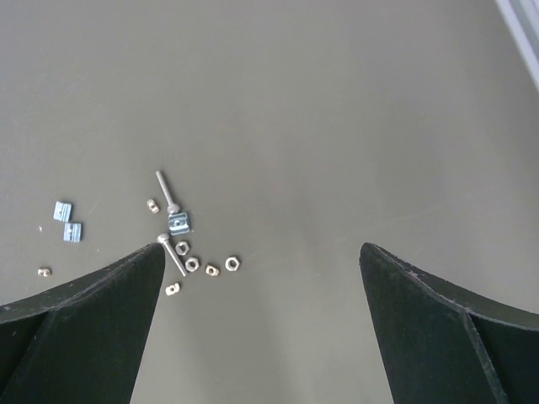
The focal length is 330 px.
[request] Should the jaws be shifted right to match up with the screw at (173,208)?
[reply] Nope
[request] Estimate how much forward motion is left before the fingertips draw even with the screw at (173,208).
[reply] 0.132 meters
